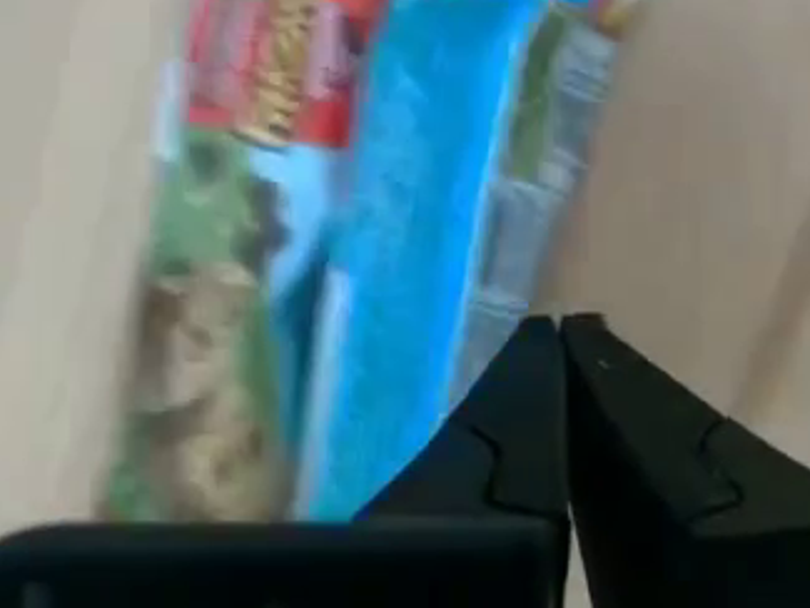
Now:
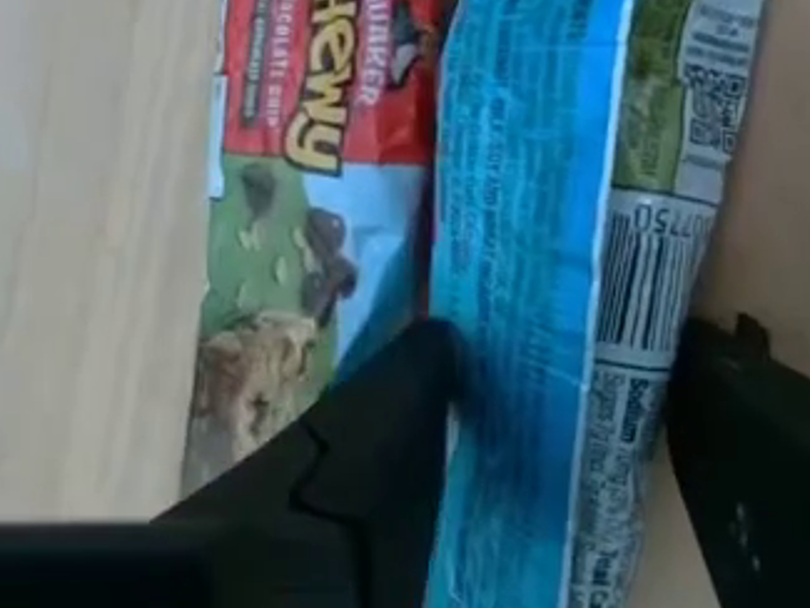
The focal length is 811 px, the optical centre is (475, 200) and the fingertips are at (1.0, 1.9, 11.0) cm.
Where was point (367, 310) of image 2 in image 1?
[298, 262]
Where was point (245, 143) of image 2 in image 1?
[203, 120]
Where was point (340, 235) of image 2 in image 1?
[278, 200]
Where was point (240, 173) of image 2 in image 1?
[191, 143]
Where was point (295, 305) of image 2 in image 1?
[231, 255]
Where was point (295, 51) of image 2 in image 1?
[255, 47]
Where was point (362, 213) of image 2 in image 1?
[301, 183]
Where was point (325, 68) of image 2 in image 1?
[282, 66]
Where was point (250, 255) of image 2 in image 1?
[192, 212]
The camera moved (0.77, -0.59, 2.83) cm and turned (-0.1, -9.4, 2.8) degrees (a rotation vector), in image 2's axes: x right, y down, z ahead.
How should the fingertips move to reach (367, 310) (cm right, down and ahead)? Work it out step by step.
Match in image 1: (298, 262)
Lens distortion: small
With the camera's turn undone = (298, 262) rotated by (0.1, 9.4, -2.8) degrees = (437, 264)
Parallax in x = 437 - 367 = 70 px
Pixels from centre = 437 - 475 = -38 px
Depth = (focal length * move right - pixels from centre * move ahead) / parallax = (811 * 0.77 - (-38) * 2.83) / 70 = (624.47 - (-107.54)) / 70 = 732.01 / 70 = 10.5 cm
Right of the camera = (x - centre x) * depth / focal length = (367 - 475) * 10.5 / 811 = -1.4 cm
Down from the camera = (y - centre y) * depth / focal length = (310 - 200) * 10.5 / 811 = 1.4 cm
Offset = (right, down, depth) - fingertips = (-1.4, 1.4, 10.5) - (1.0, 1.9, 11.0) = (-2.4, -0.5, -0.5) cm
Between the fingers? maybe
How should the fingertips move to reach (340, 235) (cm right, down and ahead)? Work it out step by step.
Match in image 1: (278, 200)
Lens distortion: small
With the camera's turn undone = (278, 200) rotated by (0.1, 9.4, -2.8) degrees = (415, 205)
Parallax in x = 415 - 340 = 75 px
Pixels from centre = 415 - 475 = -60 px
Depth = (focal length * move right - pixels from centre * move ahead) / parallax = (811 * 0.77 - (-60) * 2.83) / 75 = (624.47 - (-169.8)) / 75 = 794.27 / 75 = 10.6 cm
Right of the camera = (x - centre x) * depth / focal length = (340 - 475) * 10.6 / 811 = -1.8 cm
Down from the camera = (y - centre y) * depth / focal length = (235 - 200) * 10.6 / 811 = 0.5 cm
Offset = (right, down, depth) - fingertips = (-1.8, 0.5, 10.6) - (1.0, 1.9, 11.0) = (-2.8, -1.4, -0.4) cm
Between the fingers? maybe
